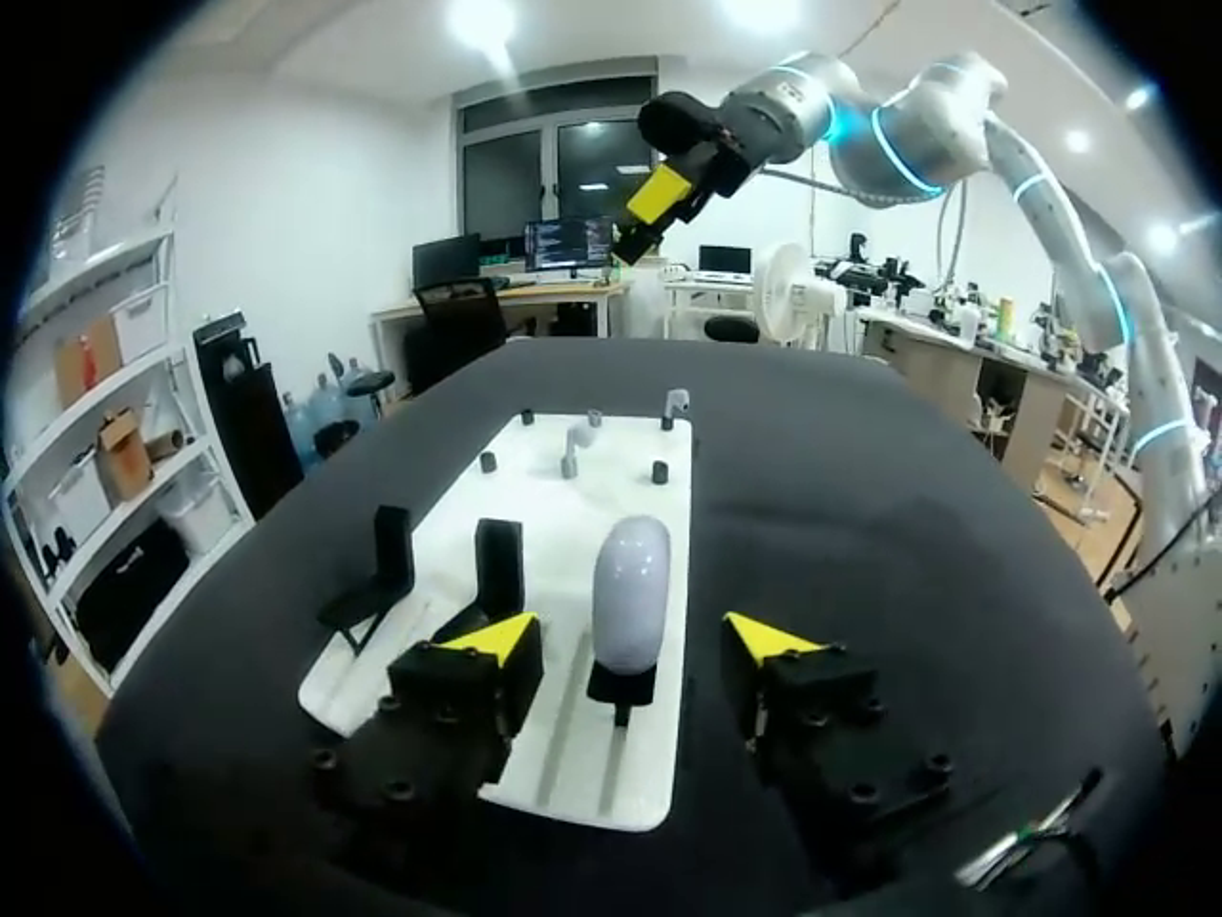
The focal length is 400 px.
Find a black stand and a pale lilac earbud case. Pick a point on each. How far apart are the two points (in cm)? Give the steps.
Black stand: at (621, 684), depth ≈ 11.2 cm
Pale lilac earbud case: at (631, 585), depth ≈ 11.2 cm
Gap across the image ≈ 3.4 cm
Depth gap = 11.2 − 11.2 = 0.0 cm
Straight-line distance = √(gap across the image² + depth gap²) = √(3.4² + 0.0²) = 3.4 cm
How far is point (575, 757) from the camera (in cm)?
10.8
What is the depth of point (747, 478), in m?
0.27
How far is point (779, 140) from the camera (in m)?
0.25
